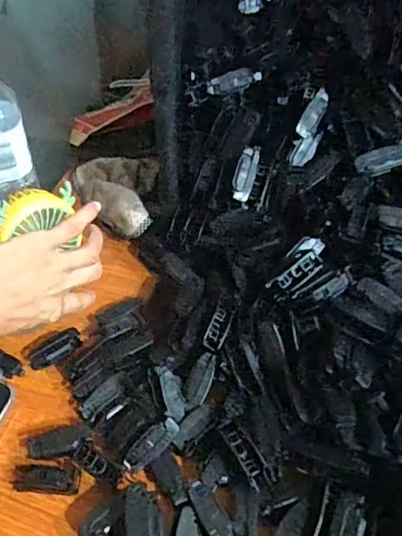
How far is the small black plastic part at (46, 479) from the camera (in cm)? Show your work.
Edges: (12, 476), (80, 480)
Physical size ≈ 4.9 cm
Size in the image = √((80 − 12)² + (480 − 476)²) = 68 px
Focal length ≈ 500 px
Distance from the camera = focal length × physical size ÷ size in the image = 500 × 4.9 ÷ 68 = 36.0 cm
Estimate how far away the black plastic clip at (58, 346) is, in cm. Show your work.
Edges: (29, 364), (80, 333)
Physical size ≈ 5.2 cm
Size in the image = √((80 − 29)² + (364 − 333)²) = 60 px
Distance from the camera = focal length × physical size ÷ size in the image = 500 × 5.2 ÷ 60 = 43.3 cm
